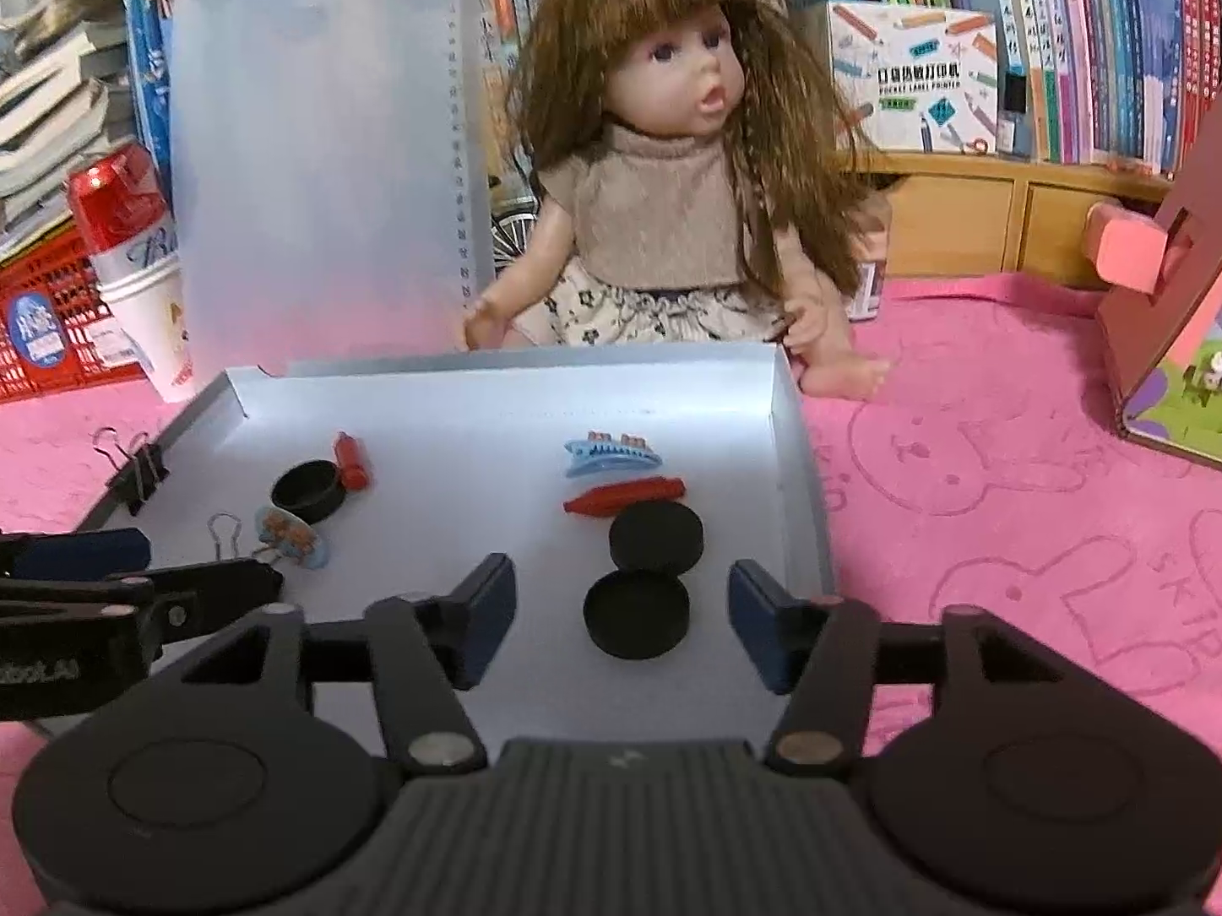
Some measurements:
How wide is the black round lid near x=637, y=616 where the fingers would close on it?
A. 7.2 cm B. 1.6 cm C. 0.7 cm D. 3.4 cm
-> D
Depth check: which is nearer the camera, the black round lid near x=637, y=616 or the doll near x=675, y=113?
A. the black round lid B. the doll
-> A
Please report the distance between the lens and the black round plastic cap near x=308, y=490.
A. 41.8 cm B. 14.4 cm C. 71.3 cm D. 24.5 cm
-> D
